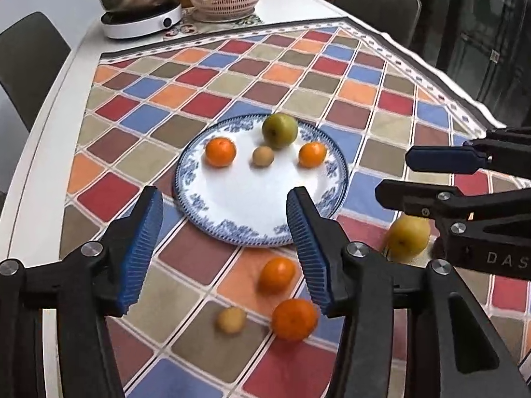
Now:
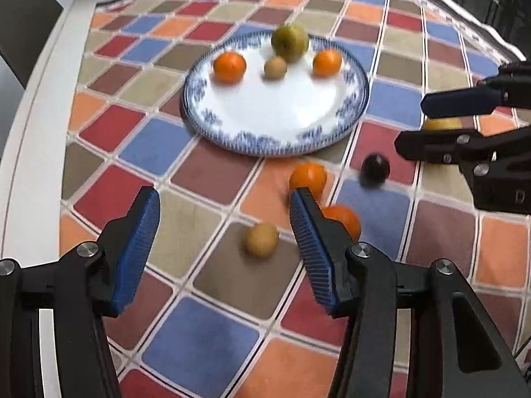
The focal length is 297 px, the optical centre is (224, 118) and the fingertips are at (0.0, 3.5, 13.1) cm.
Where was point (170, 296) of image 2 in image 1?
[151, 356]
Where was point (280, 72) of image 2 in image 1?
[267, 160]
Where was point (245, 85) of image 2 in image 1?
[233, 171]
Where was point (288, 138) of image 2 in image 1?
[266, 230]
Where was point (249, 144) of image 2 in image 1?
[230, 233]
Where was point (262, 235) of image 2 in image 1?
[233, 315]
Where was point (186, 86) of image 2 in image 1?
[178, 166]
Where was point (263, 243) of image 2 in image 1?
[233, 322]
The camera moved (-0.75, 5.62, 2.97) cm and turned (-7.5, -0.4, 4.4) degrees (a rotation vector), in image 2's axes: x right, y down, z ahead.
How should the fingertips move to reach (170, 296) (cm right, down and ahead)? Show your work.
Match in image 1: (151, 356)
Lens distortion: too large to triangulate
Depth by eye ≈ 20.0 cm
Right of the camera ≈ -4.3 cm
Down from the camera ≈ 14.0 cm
Offset = (right, down, depth) - fingertips = (-4.3, 14.0, 20.0) - (0.0, 3.5, 13.1) = (-4.3, 10.5, 6.9) cm
Would the fingertips close on that exact spot? no
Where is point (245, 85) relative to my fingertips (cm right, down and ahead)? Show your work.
Match in image 1: (233, 171)
Lens distortion: small
Without the rotation = (233, 171) rotated by (7.5, 0.4, -4.4) degrees = (237, 131)
Disparity in y = 131 - 85 = 46 px
Pixels from centre = 131 - 118 = 13 px
Depth = (focal length · move down - pixels from centre · move ahead) / disparity = (297 · 5.62 - 13 · 2.97) / 46 = (1669.14 - 38.61) / 46 = 1630.53 / 46 = 35.4 cm
Right of the camera = (x - centre x) · depth / focal length = (245 - 224) · 35.4 / 297 = 2.5 cm
Down from the camera = (y - centre y) · depth / focal length = (85 - 118) · 35.4 / 297 = -3.9 cm
Offset = (right, down, depth) - fingertips = (2.5, -3.9, 35.4) - (0.0, 3.5, 13.1) = (2.5, -7.4, 22.3) cm
Would the fingertips close on that exact spot? no
